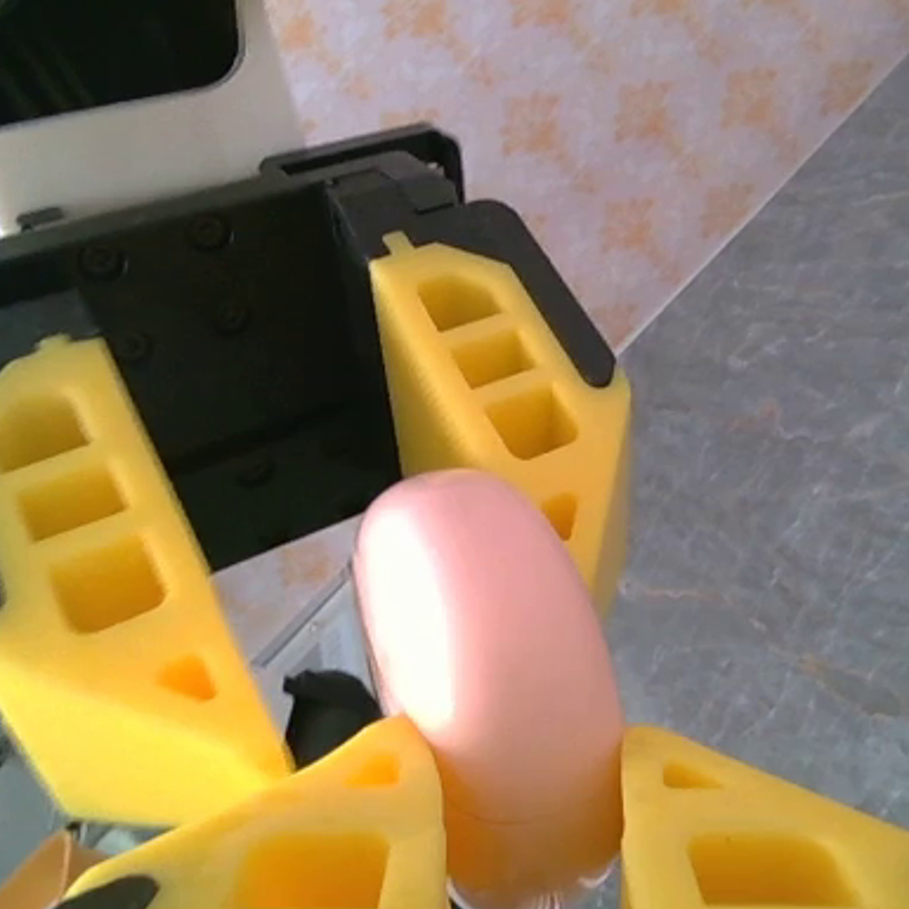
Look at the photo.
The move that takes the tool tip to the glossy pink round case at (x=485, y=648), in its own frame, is 0.5 centimetres left, 1.8 centimetres up and 0.2 centimetres back.
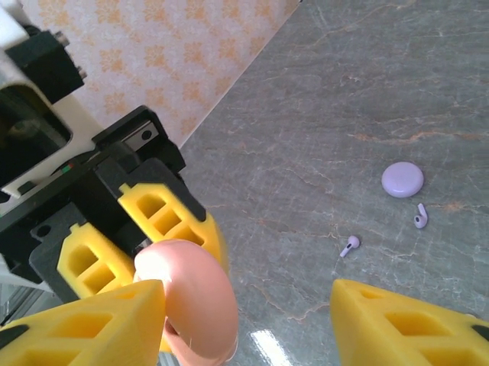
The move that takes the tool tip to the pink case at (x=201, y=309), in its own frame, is 1.6 centimetres left, 0.8 centimetres down and 0.1 centimetres forward.
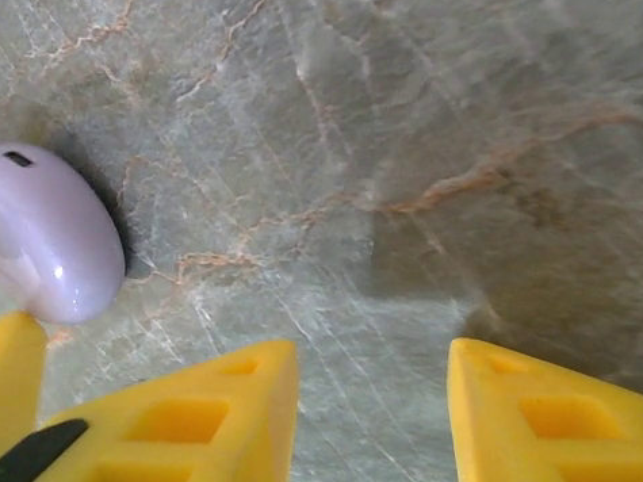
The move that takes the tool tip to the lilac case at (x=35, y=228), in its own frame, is 7.6 centimetres left, 0.8 centimetres up and 3.1 centimetres forward.
